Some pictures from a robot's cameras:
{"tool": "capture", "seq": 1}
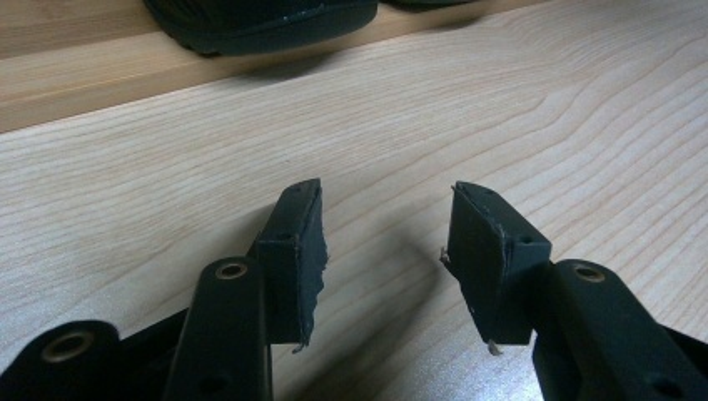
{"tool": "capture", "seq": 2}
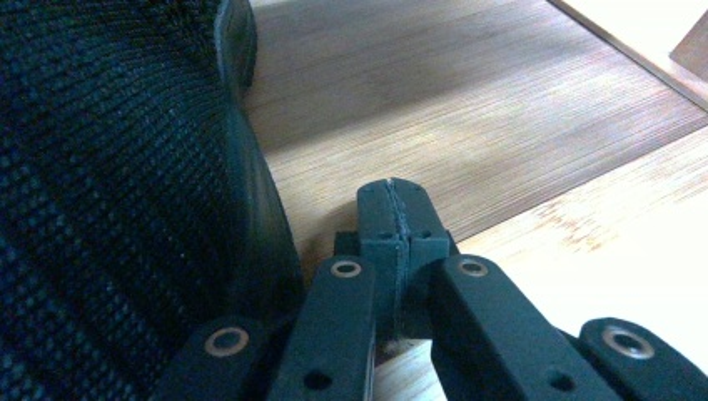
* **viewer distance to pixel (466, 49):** 16.4 centimeters
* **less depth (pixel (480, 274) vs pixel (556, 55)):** Pixel (480, 274)
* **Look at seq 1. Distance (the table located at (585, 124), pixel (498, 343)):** 12.6 centimeters
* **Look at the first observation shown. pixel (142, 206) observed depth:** 10.7 centimeters
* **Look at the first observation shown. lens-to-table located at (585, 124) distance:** 15.9 centimeters
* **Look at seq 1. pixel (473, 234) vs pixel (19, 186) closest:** Pixel (473, 234)
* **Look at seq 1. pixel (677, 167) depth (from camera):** 15.4 centimeters
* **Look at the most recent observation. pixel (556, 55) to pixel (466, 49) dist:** 4.0 centimeters
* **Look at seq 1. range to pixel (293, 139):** 12.9 centimeters
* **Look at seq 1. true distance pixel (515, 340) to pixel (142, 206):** 10.5 centimeters
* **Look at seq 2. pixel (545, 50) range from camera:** 16.3 centimeters
